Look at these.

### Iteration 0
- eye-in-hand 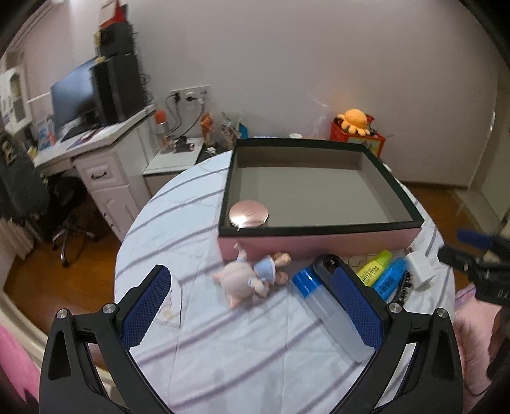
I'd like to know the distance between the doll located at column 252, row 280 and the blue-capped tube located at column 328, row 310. 9.0 cm.

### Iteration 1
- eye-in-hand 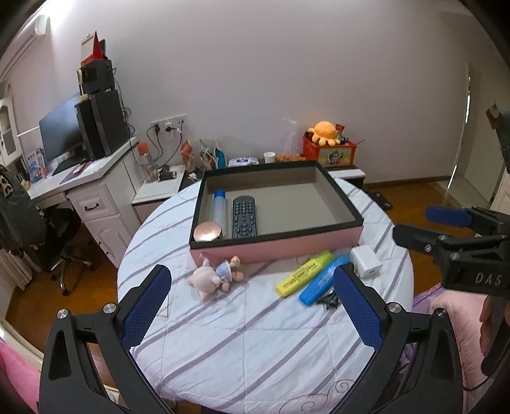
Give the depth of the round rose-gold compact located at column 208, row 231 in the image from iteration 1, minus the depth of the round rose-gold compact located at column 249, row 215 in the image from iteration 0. 7.5 cm.
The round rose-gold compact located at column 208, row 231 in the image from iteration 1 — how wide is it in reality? 4.4 cm.
